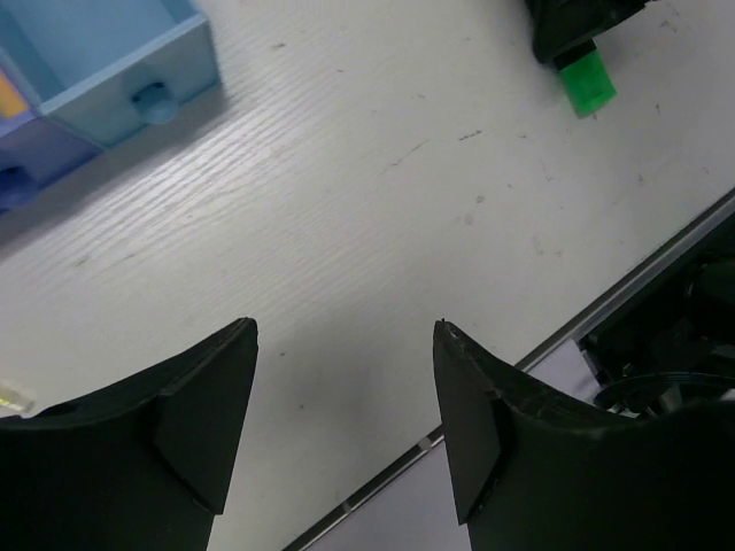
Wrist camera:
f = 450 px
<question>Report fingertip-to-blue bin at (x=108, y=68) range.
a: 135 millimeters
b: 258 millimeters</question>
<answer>a</answer>
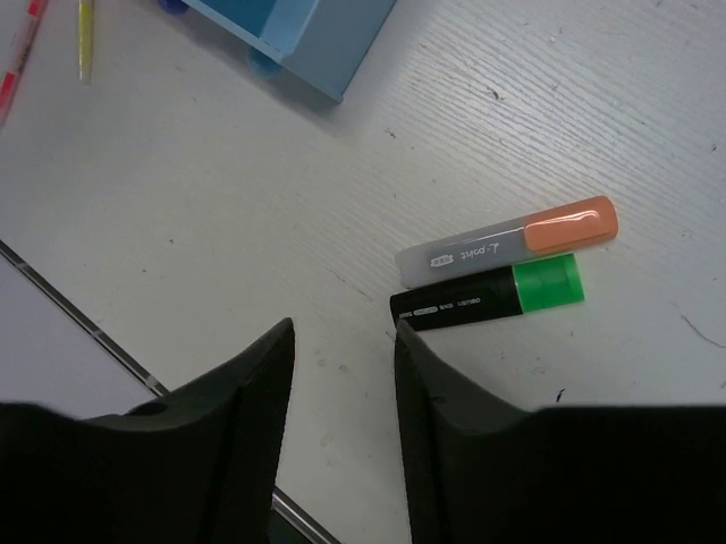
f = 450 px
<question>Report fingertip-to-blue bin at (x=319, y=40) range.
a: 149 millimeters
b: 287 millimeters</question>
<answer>a</answer>
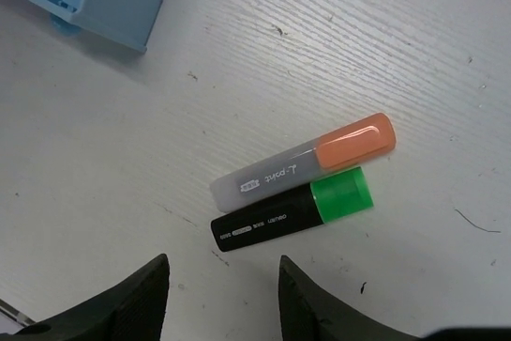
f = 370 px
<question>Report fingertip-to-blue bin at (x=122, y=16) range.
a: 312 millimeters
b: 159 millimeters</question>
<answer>b</answer>
